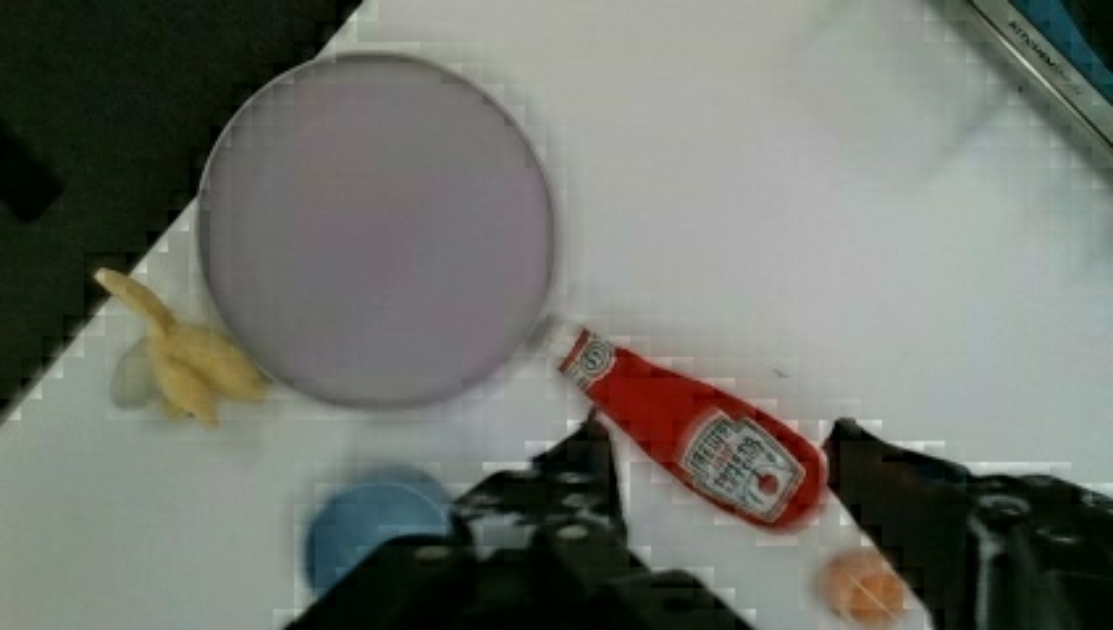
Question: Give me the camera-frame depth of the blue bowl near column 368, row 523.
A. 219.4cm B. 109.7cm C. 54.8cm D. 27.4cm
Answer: C

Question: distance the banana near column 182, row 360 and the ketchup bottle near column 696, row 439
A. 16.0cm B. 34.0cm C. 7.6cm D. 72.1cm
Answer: B

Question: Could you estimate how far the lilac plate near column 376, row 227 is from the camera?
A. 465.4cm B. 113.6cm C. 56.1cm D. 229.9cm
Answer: C

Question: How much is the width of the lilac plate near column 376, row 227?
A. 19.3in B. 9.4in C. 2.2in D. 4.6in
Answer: B

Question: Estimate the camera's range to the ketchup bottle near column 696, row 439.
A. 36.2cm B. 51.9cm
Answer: B

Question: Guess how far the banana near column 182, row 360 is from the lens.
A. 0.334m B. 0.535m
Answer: B

